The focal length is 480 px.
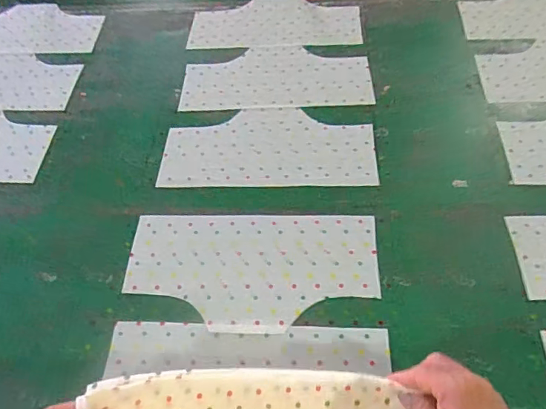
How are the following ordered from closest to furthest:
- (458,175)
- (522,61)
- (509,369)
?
(509,369) → (458,175) → (522,61)

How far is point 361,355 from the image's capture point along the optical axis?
21.31 inches

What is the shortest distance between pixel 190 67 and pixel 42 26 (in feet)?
1.22

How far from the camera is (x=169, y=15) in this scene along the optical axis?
3.263 ft

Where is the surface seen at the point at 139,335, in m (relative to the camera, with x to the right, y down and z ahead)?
(-0.161, 0.158, 0.573)

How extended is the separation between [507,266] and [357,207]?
0.662ft

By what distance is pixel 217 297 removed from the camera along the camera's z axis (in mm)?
595

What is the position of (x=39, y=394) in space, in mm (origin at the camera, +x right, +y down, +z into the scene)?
(-262, 214, 533)

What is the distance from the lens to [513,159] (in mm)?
694

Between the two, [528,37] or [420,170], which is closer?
[420,170]

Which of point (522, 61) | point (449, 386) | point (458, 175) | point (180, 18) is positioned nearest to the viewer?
point (449, 386)

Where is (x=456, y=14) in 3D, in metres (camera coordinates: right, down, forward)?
(0.354, -0.367, 0.916)

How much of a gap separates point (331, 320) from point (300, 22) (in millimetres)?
614

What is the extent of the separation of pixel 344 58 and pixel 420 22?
0.18 meters

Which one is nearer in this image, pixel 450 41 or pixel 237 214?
pixel 237 214

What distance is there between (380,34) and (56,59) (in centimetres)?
62.3

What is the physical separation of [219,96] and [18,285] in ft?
1.40

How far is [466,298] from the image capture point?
1.877ft

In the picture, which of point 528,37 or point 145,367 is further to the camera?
point 528,37

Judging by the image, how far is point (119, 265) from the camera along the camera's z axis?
2.066 feet

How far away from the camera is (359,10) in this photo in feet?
3.10

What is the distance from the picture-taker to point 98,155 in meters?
0.76

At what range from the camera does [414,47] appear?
86.6 cm
